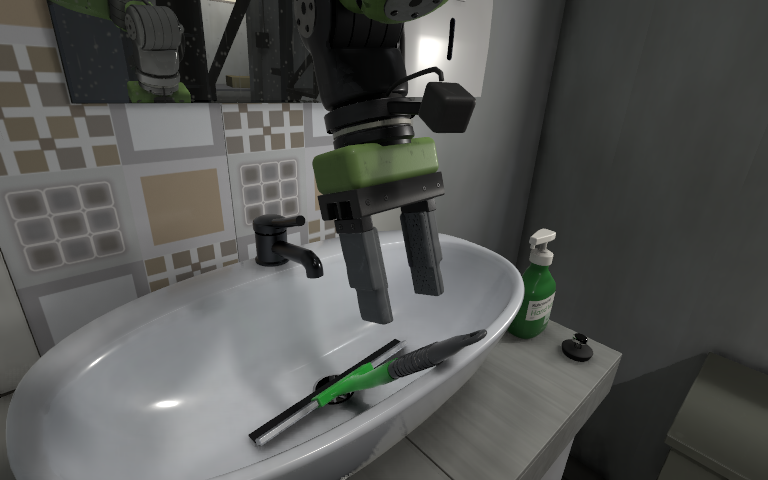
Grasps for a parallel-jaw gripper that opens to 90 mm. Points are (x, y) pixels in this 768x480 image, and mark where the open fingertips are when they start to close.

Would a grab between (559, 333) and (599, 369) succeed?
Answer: No

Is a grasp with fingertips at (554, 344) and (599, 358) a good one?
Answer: Yes

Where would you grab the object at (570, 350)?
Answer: [[554, 343], [600, 359]]

